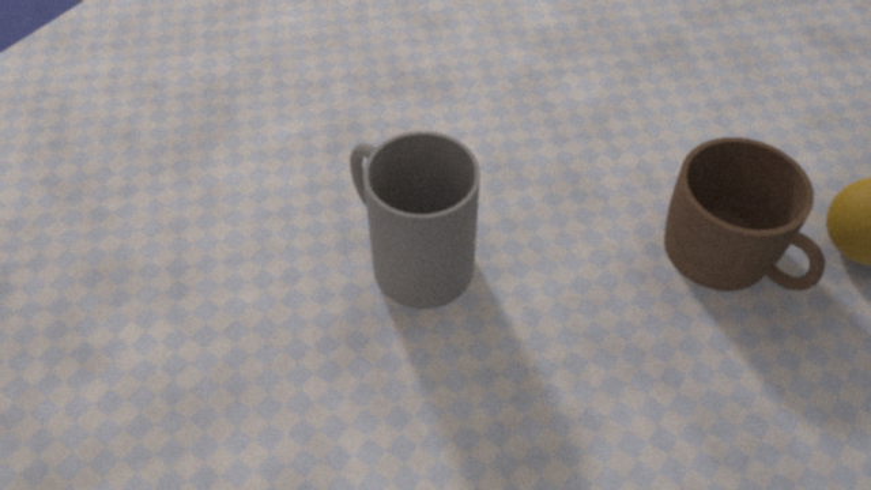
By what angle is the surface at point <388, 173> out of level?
90 deg

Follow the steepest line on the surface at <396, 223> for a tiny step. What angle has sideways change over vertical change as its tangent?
0 deg

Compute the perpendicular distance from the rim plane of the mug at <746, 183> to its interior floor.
0.073 m

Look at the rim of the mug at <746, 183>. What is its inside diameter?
0.084 m

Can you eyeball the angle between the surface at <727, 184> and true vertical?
5 deg

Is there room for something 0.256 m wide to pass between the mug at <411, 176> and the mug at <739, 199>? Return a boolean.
False

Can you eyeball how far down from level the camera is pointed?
53 deg

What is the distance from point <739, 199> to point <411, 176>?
0.264 m

